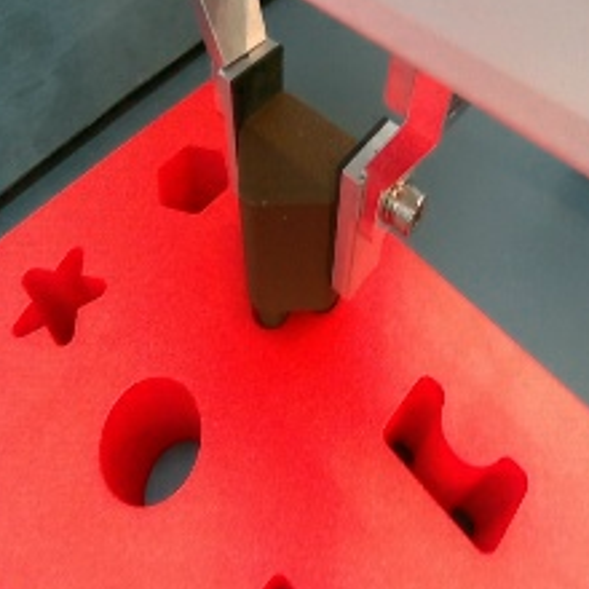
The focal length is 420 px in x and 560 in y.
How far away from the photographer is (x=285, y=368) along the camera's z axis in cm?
15.2

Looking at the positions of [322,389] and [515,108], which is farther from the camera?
[322,389]

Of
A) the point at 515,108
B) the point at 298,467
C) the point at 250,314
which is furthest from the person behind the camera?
the point at 250,314

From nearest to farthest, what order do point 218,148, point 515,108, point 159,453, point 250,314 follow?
1. point 515,108
2. point 250,314
3. point 159,453
4. point 218,148

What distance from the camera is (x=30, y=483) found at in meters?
0.134

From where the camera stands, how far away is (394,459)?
0.452 ft

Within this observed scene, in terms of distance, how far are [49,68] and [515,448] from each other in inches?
11.76

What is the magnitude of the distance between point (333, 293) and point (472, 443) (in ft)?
0.195

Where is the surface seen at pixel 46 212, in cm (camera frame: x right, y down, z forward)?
(-11.5, -2.8, 18.8)

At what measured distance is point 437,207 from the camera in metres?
0.253

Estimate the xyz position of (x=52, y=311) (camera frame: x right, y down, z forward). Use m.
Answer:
(-0.108, 0.006, 0.182)

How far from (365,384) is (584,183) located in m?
0.201

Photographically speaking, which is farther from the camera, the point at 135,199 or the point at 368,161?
the point at 135,199

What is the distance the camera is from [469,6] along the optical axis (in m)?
0.068

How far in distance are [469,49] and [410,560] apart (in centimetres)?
10.5

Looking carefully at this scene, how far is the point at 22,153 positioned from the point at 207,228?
0.518ft

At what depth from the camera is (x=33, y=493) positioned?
13.3 centimetres

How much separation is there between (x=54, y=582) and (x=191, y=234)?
107mm

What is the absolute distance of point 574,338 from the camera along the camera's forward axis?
214mm

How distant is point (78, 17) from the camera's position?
26.8 cm

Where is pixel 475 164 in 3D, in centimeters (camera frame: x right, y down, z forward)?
(11.4, -6.1, 26.8)

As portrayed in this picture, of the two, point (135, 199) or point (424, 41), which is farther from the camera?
point (135, 199)

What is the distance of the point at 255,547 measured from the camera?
12.6 centimetres
